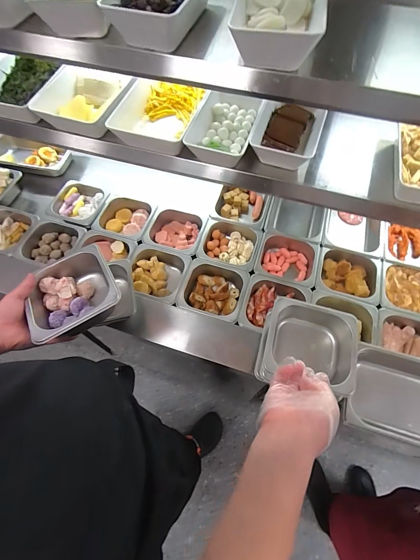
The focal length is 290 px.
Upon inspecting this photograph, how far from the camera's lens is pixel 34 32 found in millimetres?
575

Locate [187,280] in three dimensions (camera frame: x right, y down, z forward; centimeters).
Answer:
(-6.3, 0.2, 82.3)

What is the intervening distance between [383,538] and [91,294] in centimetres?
80.9

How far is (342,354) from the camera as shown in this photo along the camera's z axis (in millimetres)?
596

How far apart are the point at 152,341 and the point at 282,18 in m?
0.716

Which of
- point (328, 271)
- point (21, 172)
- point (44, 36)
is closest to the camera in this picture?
point (44, 36)

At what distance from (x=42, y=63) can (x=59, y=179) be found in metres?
0.395

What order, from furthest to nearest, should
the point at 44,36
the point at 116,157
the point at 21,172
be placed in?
the point at 21,172
the point at 116,157
the point at 44,36

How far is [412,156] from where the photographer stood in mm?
651

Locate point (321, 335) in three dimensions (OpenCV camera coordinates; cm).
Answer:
(24.7, 12.1, 63.9)

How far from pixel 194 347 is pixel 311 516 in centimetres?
101.2

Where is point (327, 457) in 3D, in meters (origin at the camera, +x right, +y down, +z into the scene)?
(0.513, 0.774, 1.285)

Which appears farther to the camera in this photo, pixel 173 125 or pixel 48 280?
pixel 173 125

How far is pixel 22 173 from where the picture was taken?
1066 millimetres

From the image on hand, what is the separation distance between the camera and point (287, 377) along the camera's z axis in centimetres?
41.4

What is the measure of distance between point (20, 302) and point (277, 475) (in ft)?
1.653

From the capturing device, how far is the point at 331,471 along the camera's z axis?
1.272 meters

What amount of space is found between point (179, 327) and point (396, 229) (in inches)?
30.60

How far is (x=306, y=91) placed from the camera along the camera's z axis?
48.4cm

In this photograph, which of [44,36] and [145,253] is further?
[145,253]

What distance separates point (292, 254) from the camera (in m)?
0.904

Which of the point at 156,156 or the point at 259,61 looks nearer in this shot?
the point at 259,61

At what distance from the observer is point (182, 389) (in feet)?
4.626
